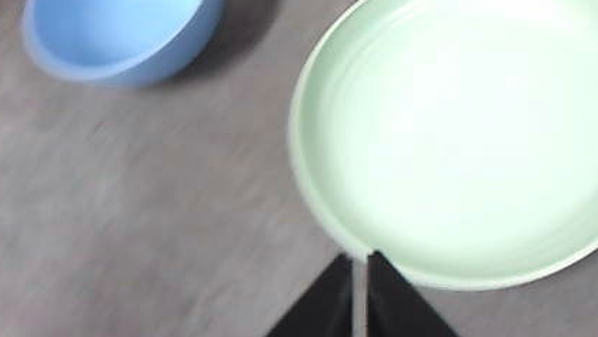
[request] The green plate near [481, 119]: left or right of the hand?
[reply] Right.
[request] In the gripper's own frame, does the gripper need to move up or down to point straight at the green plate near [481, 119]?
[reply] Down.
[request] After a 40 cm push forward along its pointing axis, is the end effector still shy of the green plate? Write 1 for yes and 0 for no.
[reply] 0
